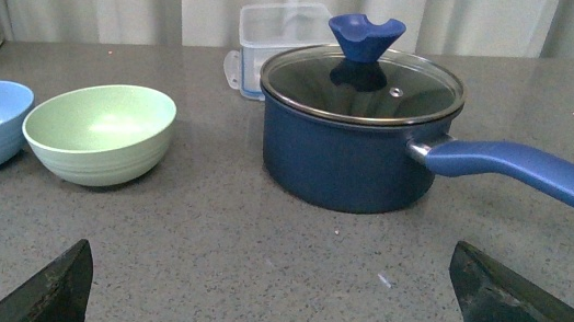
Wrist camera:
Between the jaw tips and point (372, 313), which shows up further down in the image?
point (372, 313)

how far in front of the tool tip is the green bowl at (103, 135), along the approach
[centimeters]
32.3 centimetres

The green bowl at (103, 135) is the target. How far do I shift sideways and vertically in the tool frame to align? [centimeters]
left 13.7 centimetres / down 13.9 centimetres

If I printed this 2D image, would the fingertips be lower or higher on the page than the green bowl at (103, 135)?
lower

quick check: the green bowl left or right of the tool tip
left

